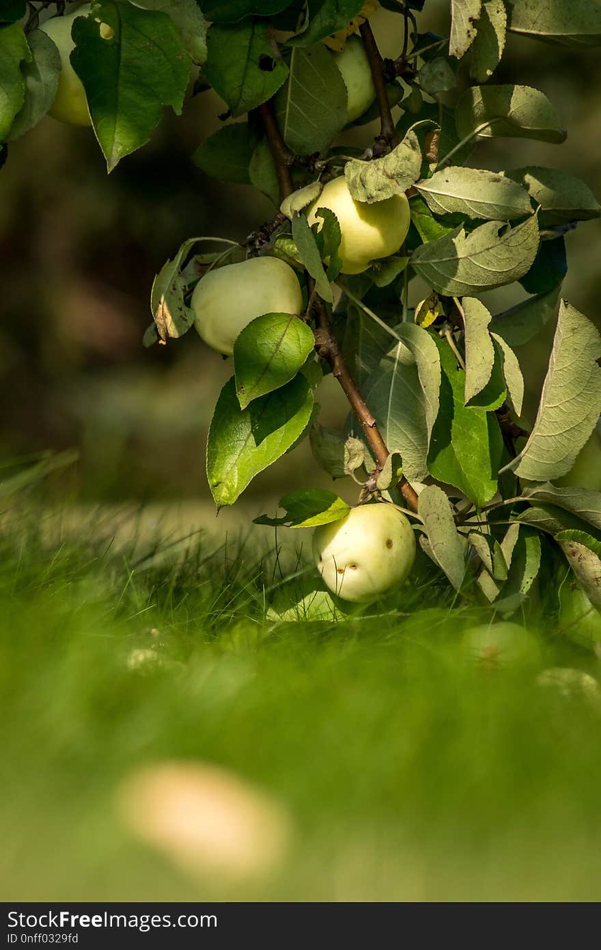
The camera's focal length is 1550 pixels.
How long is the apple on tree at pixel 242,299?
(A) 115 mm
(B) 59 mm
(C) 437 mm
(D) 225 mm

B

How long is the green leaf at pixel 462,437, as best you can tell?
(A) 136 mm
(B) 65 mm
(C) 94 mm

C

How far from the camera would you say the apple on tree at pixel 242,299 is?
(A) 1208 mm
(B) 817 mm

B

